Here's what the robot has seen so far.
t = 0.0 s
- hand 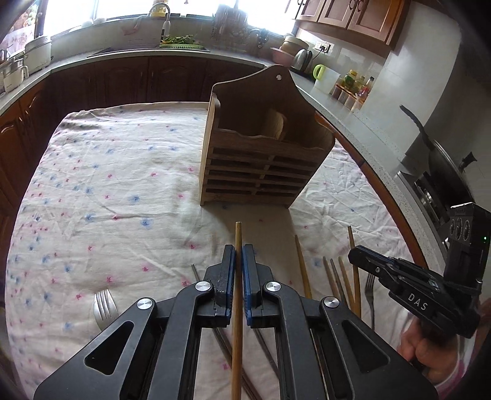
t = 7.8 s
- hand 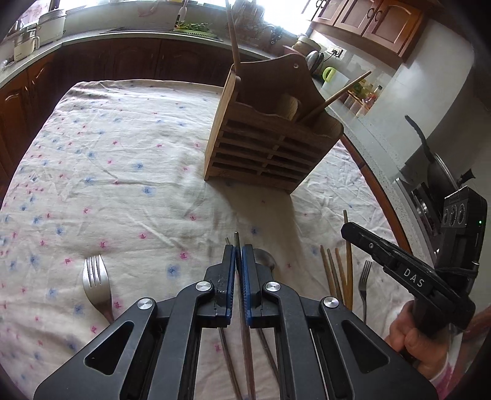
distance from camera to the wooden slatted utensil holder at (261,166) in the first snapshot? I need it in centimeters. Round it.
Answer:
21 cm.
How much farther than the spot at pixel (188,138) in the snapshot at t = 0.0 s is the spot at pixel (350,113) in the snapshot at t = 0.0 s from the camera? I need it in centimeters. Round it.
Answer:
40 cm.
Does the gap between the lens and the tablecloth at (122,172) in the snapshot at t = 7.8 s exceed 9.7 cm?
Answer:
Yes.
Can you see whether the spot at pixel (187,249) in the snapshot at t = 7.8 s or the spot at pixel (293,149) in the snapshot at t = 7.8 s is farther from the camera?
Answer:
The spot at pixel (293,149) in the snapshot at t = 7.8 s.
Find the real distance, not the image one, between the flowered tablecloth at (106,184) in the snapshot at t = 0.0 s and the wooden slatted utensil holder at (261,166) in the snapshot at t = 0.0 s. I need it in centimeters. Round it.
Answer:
22 cm.
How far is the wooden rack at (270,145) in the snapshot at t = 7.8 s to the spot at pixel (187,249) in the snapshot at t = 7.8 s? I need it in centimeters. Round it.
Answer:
15 cm.
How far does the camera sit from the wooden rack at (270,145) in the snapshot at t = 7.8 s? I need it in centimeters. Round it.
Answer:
21 cm.
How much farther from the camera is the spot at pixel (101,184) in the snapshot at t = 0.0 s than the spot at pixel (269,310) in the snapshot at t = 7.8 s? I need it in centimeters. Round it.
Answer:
16 cm.
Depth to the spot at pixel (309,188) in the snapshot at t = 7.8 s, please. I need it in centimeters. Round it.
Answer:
33 cm.
